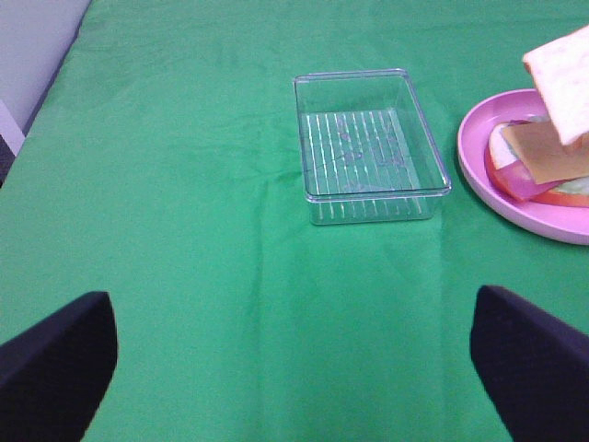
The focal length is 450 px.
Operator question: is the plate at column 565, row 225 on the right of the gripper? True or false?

True

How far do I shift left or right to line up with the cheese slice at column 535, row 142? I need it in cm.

Right 25.7 centimetres

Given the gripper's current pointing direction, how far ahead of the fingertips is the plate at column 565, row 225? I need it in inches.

11.6 inches

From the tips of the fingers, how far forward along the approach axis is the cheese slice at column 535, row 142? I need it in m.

0.362 metres

